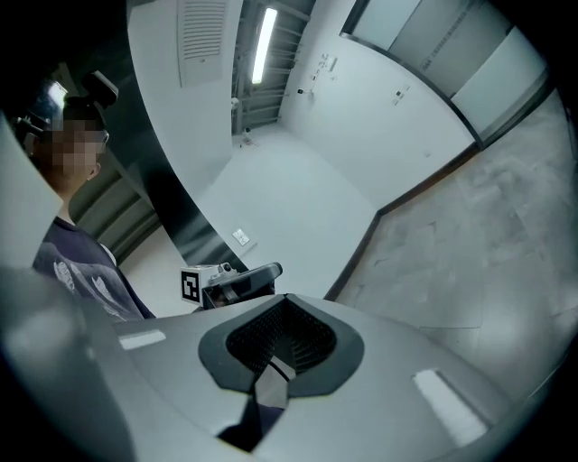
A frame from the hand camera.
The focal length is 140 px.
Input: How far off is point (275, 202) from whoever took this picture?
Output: 204 cm or so.
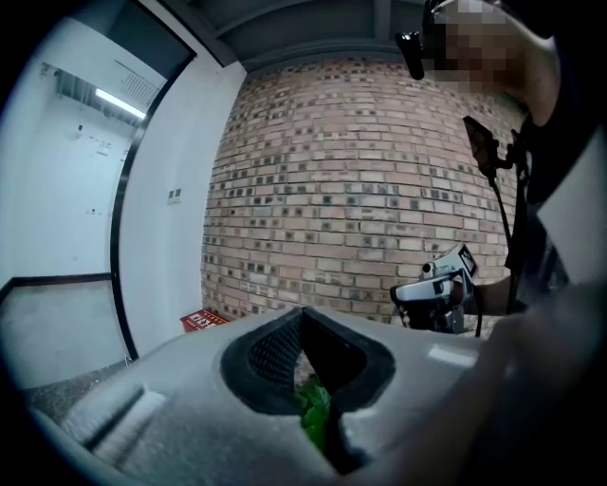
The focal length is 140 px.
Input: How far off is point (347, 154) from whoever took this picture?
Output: 63 cm or so.
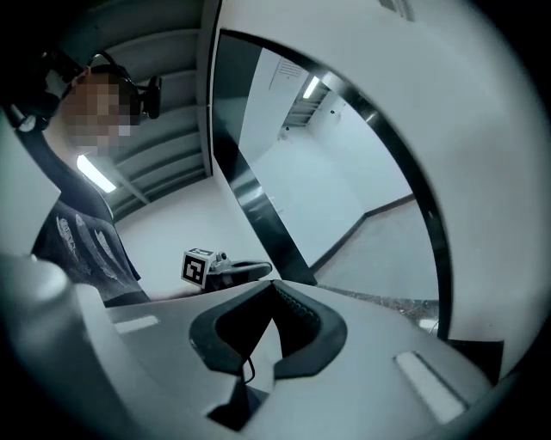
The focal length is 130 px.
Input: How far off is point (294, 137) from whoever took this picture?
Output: 332 cm or so.
